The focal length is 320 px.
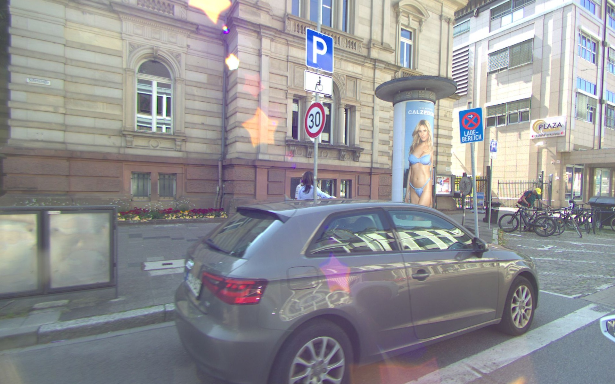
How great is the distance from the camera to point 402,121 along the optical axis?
9337 millimetres

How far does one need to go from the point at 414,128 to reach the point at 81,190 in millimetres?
10360

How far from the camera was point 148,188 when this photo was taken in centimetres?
1106

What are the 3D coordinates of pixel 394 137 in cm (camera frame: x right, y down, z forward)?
(256, -166, 954)

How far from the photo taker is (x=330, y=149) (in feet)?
42.5

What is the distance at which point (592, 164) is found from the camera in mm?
26783

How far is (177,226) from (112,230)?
5.56 m

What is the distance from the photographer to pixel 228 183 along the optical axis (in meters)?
11.3

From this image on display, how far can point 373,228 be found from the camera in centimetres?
276

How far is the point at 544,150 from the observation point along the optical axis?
23.4m

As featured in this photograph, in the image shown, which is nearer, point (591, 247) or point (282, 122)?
point (591, 247)

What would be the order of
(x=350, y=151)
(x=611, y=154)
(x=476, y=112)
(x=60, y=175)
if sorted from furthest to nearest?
(x=611, y=154) > (x=350, y=151) > (x=60, y=175) > (x=476, y=112)

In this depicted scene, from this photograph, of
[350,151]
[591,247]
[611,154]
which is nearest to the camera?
[591,247]

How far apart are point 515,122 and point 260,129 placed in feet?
77.0

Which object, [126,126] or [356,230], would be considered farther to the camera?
[126,126]

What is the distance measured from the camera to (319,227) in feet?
7.58

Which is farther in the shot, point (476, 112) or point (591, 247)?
point (591, 247)

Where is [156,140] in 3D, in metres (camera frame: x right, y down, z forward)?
(-5.32, -1.80, 10.95)

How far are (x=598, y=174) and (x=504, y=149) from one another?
945cm

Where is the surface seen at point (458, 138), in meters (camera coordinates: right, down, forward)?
(2.94, -1.05, 6.22)

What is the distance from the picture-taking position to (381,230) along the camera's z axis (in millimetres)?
2579

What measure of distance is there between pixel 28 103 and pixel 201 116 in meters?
4.88

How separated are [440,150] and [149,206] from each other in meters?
15.5
